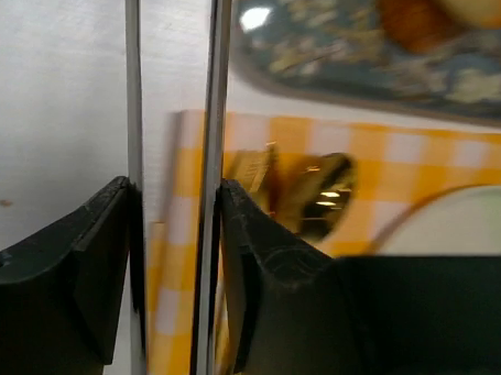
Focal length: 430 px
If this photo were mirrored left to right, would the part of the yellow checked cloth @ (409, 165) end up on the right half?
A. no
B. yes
A.
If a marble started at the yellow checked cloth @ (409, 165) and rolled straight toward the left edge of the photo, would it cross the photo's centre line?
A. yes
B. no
A.
